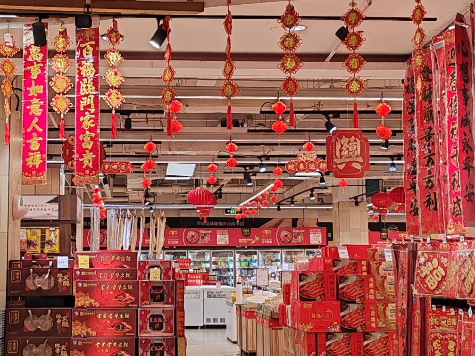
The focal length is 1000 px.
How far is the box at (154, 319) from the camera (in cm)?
1034.0
